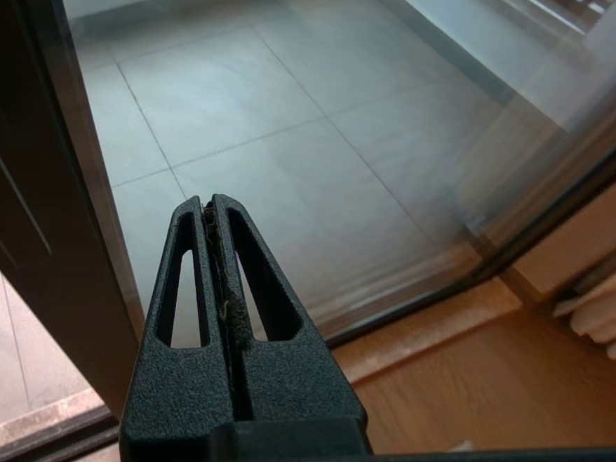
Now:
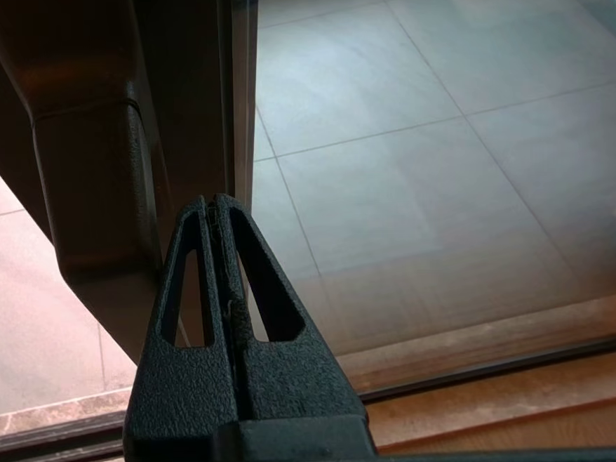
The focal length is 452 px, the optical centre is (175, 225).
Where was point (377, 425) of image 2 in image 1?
hidden
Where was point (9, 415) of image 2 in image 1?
out of view
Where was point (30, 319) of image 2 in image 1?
out of view
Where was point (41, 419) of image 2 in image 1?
out of view
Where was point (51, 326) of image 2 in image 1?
out of view
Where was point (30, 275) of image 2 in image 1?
out of view
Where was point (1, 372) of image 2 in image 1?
out of view
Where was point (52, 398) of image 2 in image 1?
out of view
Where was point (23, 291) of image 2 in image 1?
out of view
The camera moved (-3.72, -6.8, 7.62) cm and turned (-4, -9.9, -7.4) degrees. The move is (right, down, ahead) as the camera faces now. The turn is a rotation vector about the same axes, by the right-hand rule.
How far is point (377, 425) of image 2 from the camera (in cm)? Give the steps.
Same point in image 1: hidden, so can't triangulate
Depth ≈ 98.3 cm
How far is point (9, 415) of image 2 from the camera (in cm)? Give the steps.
Same point in image 1: out of view, so can't triangulate
Depth ≈ 111.9 cm
